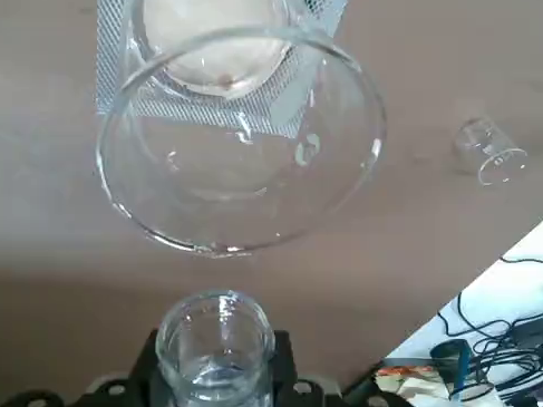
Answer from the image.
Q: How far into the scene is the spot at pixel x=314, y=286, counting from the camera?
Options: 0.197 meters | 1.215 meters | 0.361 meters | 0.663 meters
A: 0.663 meters
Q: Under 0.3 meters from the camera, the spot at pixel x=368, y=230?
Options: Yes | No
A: No
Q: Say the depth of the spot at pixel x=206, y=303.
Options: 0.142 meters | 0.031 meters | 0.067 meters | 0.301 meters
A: 0.142 meters
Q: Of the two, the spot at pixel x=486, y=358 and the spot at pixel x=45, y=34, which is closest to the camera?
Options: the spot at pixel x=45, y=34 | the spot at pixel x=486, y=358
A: the spot at pixel x=45, y=34
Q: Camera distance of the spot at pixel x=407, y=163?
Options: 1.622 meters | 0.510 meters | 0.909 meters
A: 0.510 meters
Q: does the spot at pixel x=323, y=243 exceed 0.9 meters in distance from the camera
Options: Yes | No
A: No
